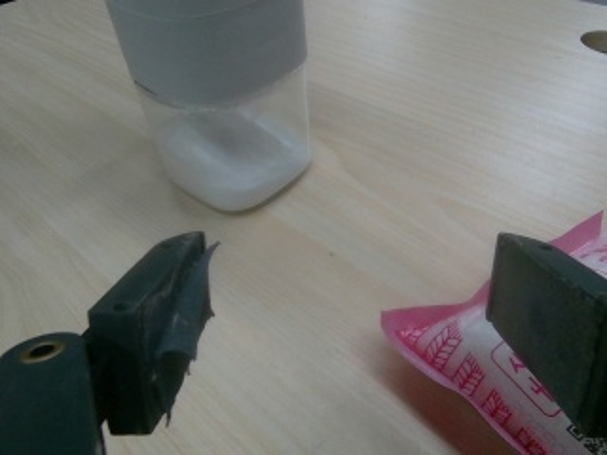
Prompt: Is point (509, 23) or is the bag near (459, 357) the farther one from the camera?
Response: Point (509, 23).

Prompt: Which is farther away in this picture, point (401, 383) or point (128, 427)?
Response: Point (401, 383).

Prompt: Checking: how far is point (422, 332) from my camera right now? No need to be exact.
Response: 6 inches.

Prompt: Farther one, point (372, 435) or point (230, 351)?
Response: Point (230, 351).

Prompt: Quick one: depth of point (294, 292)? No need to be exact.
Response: 7 inches.

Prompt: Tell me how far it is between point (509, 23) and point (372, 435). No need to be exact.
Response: 15 inches.

